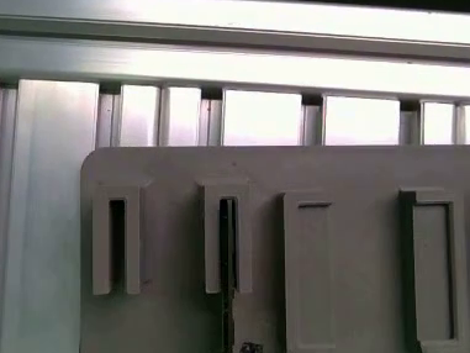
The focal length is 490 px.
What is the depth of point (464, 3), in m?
1.048
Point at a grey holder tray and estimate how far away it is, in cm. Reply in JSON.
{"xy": [415, 290], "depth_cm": 17.5}
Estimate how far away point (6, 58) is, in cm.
18.9
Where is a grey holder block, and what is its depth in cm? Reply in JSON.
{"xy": [432, 212], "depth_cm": 17.7}
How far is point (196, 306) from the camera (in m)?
0.180
